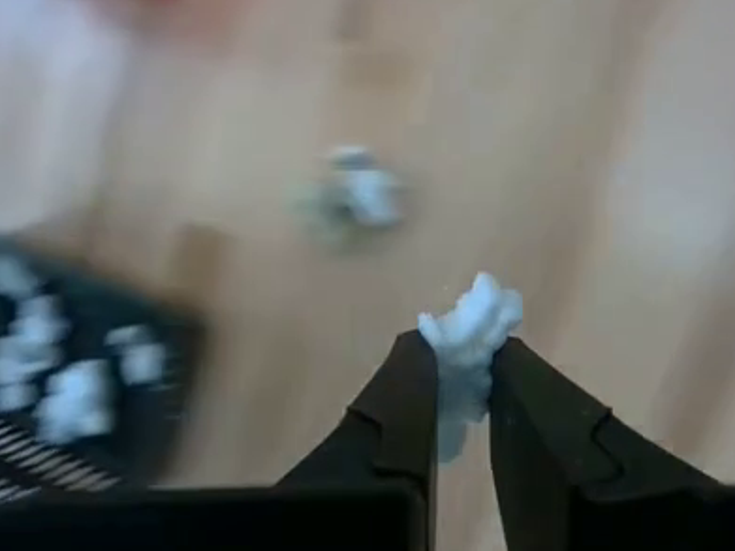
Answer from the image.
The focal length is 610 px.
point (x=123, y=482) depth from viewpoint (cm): 29.1
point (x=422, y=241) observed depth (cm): 25.4
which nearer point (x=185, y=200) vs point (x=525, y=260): point (x=525, y=260)
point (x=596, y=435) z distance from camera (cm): 6.9
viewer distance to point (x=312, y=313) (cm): 27.0
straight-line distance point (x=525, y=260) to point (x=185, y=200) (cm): 15.6
